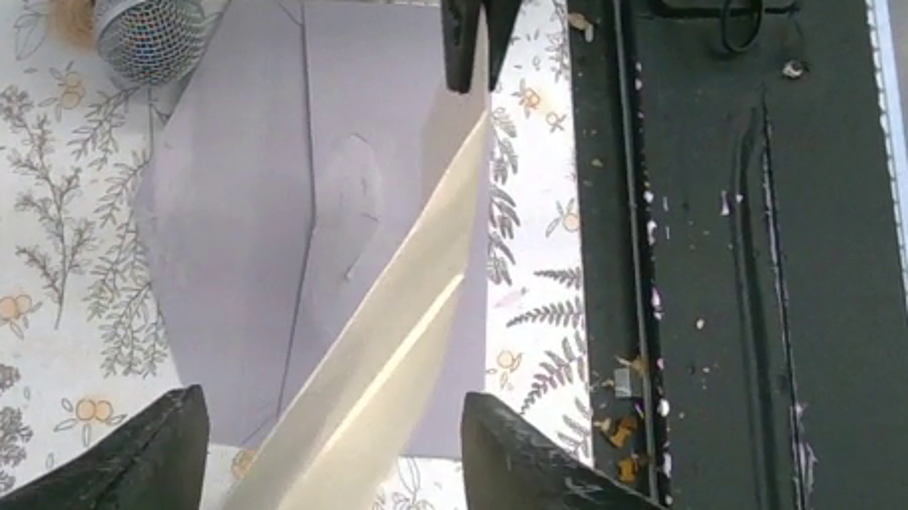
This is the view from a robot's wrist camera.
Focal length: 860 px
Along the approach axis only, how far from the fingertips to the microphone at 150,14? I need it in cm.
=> 25.3
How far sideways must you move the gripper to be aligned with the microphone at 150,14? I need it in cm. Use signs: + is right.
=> -8.0
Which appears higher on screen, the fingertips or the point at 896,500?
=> the fingertips
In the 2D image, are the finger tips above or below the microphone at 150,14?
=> below
